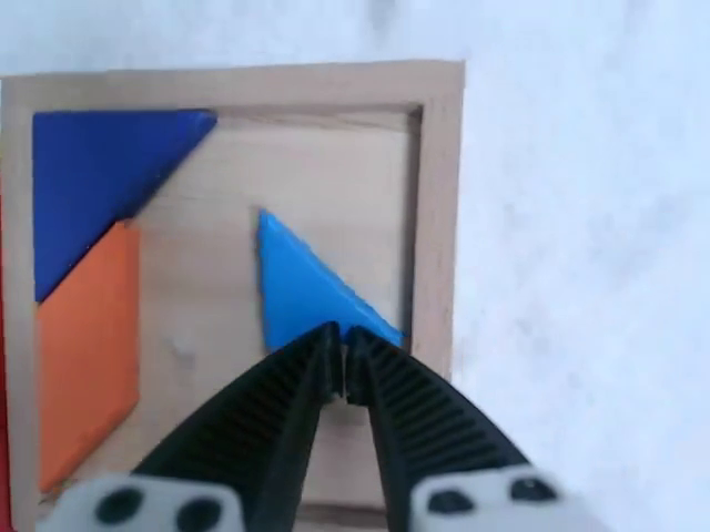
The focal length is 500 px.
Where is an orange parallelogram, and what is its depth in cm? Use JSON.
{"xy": [83, 355], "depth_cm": 13.7}
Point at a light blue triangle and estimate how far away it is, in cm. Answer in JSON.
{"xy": [301, 283], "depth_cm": 13.2}
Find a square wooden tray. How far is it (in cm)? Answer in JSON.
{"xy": [438, 222], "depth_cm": 12.7}
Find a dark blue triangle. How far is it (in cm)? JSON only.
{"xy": [101, 171], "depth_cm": 13.4}
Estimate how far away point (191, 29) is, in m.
0.131
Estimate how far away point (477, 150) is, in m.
0.128
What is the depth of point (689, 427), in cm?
12.6
